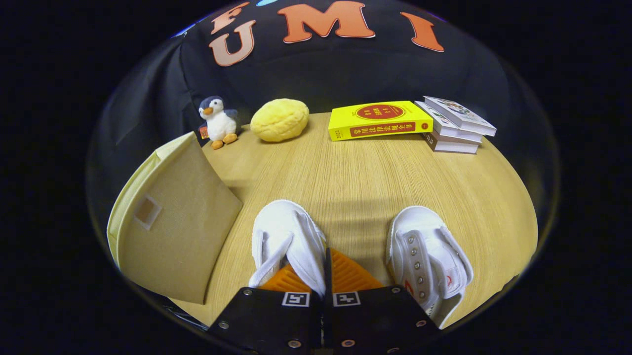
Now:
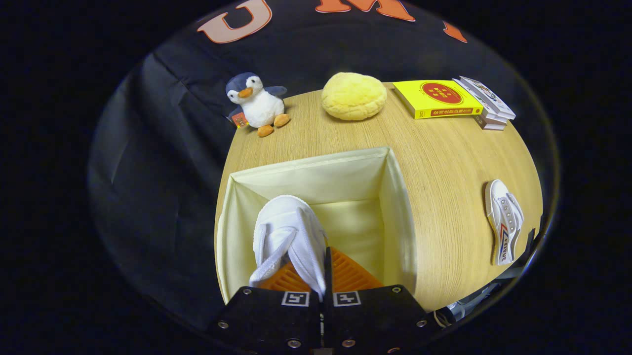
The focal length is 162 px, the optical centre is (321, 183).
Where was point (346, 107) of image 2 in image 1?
[259, 126]
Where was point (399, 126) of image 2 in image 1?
[308, 147]
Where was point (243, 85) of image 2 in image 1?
[207, 104]
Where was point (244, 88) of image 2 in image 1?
[207, 107]
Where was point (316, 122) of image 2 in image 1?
[251, 141]
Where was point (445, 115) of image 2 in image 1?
[373, 134]
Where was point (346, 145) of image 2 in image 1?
[252, 160]
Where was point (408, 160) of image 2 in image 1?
[291, 177]
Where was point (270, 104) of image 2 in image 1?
[223, 124]
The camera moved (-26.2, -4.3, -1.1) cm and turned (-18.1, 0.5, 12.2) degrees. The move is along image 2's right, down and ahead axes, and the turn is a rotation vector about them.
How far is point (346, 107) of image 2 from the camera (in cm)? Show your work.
Match in image 1: (259, 126)
Lens distortion: too large to triangulate
Estimated depth ≈ 32.0 cm
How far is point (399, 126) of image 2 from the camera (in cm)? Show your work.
Match in image 1: (308, 147)
Lens distortion: too large to triangulate
Estimated depth ≈ 34.8 cm
